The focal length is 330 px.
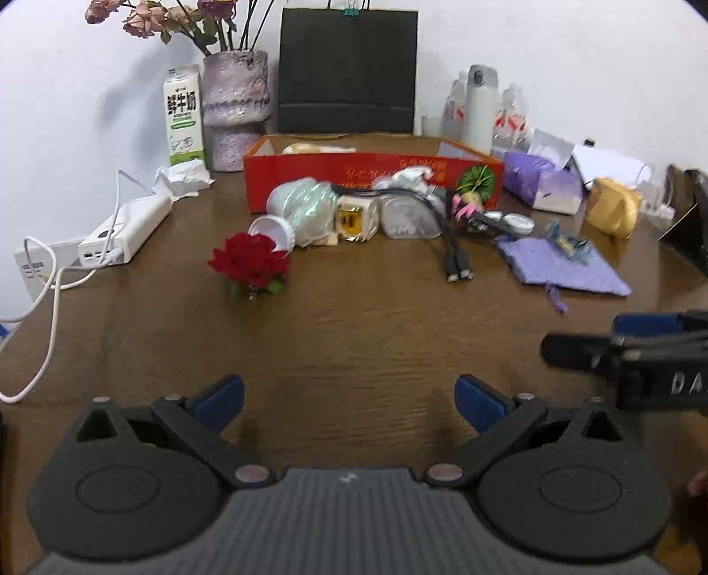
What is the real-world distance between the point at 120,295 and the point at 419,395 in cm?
24.9

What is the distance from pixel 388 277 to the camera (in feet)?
0.857

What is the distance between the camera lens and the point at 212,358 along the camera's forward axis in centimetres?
18.3

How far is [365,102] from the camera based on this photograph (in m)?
0.522

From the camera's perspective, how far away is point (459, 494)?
0.052m

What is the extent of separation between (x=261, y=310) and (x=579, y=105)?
0.932 metres

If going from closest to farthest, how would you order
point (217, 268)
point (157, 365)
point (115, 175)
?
1. point (157, 365)
2. point (217, 268)
3. point (115, 175)

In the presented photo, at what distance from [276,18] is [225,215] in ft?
1.575

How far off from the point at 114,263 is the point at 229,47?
0.429 m

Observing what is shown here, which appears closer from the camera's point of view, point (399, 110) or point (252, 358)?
point (252, 358)

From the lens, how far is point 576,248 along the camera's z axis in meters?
0.296

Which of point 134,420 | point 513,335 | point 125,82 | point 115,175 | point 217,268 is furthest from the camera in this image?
point 115,175

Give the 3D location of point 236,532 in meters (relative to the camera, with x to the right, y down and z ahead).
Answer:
(-0.019, 0.039, 0.041)

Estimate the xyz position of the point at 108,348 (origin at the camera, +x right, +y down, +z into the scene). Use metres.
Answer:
(-0.168, 0.036, 0.182)

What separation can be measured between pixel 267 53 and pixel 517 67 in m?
0.564

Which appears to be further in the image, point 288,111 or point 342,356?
point 288,111

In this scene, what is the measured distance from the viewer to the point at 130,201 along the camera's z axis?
353 mm

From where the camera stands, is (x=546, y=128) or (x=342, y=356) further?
(x=546, y=128)

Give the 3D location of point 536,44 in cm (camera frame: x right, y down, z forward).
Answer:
(44.8, -60.5, 52.5)

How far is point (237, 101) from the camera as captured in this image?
48.1 centimetres

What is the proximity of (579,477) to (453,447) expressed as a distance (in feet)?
0.318

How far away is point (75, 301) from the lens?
8.76 inches

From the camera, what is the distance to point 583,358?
120 millimetres
